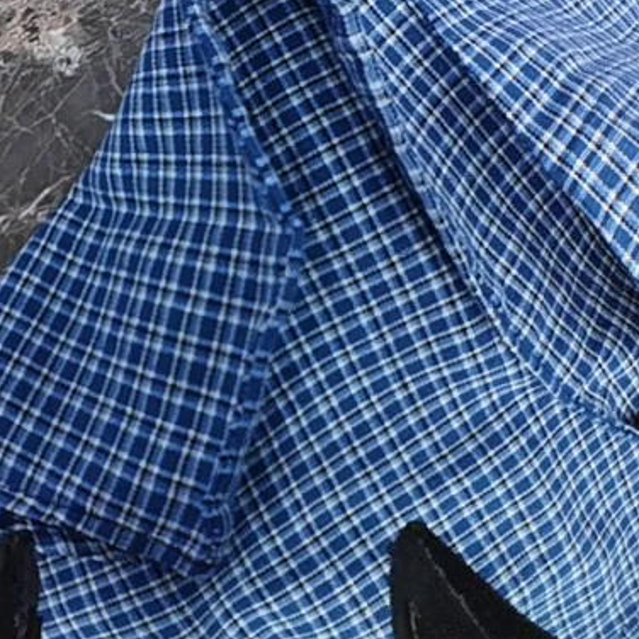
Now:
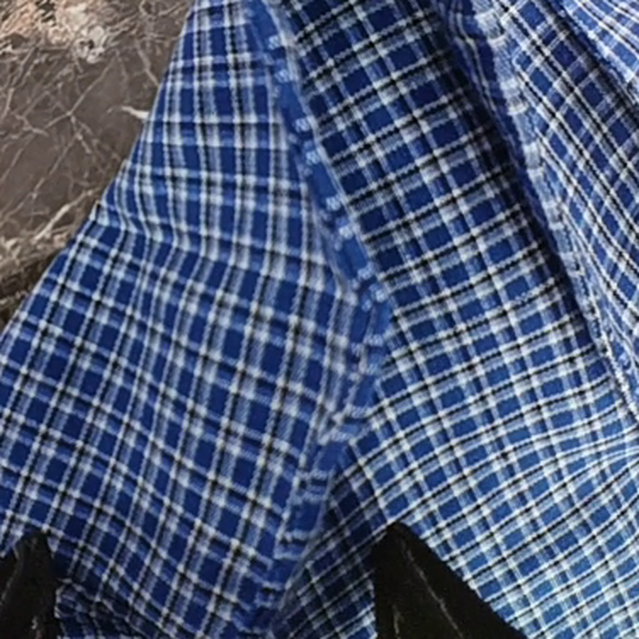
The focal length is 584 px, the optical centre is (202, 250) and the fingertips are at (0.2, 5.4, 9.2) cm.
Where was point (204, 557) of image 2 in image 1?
[165, 450]
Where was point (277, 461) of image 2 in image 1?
[224, 360]
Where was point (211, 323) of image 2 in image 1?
[169, 263]
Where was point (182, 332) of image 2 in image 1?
[144, 273]
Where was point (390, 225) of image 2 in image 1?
[299, 197]
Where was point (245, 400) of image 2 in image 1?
[198, 316]
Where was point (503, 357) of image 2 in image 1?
[395, 300]
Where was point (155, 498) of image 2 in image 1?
[116, 410]
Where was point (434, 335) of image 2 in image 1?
[337, 283]
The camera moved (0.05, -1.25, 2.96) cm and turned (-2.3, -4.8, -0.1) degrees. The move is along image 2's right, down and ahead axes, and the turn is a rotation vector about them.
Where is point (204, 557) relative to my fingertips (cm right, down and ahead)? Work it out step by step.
In image 1: (165, 450)
Lens distortion: too large to triangulate
Estimated depth ≈ 7.8 cm
Right of the camera ≈ 0.0 cm
Down from the camera ≈ 4.5 cm
From the fingertips = (right, down, depth) - fingertips = (0.0, 4.5, 7.8) - (0.2, 5.4, 9.2) = (-0.2, -0.9, -1.4) cm
Between the fingers? maybe
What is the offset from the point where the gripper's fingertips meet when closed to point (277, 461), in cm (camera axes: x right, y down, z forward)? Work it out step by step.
In image 1: (224, 360)
Lens distortion: small
Corrected for the turn = (224, 360) rotated by (2.3, 4.8, 0.1) degrees = (273, 337)
Parallax in y = 337 - 461 = -124 px
Pixels from centre = 337 - 250 = 87 px
Depth = (focal length · move down - pixels from centre · move ahead) / parallax = (584 · (-1.25) - 87 · 2.96) / (-124) = (-730 - 257.52) / (-124) = -987.52 / (-124) = 8.0 cm
Right of the camera = (x - centre x) · depth / focal length = (277 - 202) · 8.0 / 584 = 1.0 cm
Down from the camera = (y - centre y) · depth / focal length = (461 - 250) · 8.0 / 584 = 2.9 cm
From the fingertips = (right, down, depth) - fingertips = (1.0, 2.9, 8.0) - (0.2, 5.4, 9.2) = (0.8, -2.5, -1.2) cm
Between the fingers? no
